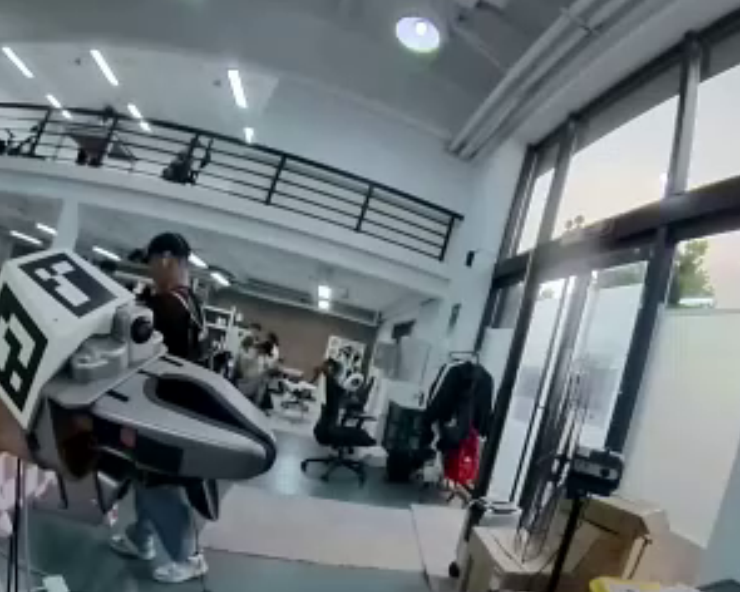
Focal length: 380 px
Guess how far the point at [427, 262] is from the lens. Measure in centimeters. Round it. 536 centimeters
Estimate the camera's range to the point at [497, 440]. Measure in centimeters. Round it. 330 centimeters
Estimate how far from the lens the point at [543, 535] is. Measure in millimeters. 1419 millimeters
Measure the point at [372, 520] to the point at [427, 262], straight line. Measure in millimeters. 3584 millimeters
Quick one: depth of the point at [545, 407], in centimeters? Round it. 269 centimeters
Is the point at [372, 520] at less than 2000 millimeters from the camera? no
